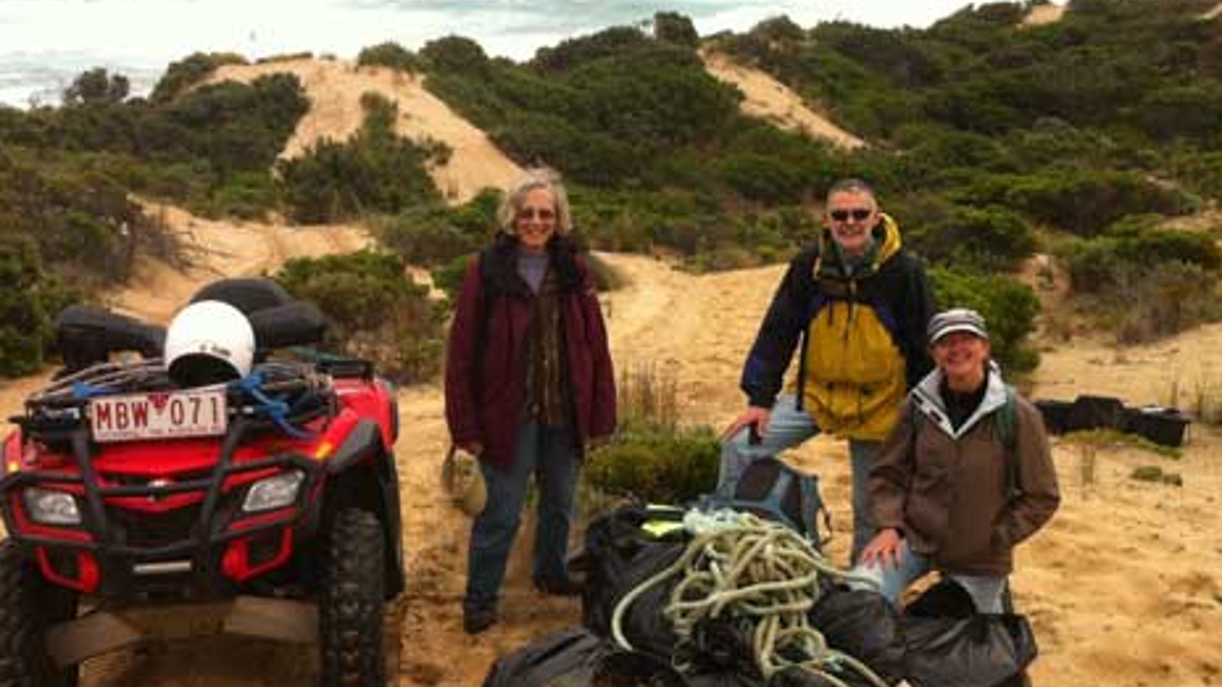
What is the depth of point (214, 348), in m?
3.732
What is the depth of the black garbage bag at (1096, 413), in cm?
716.0
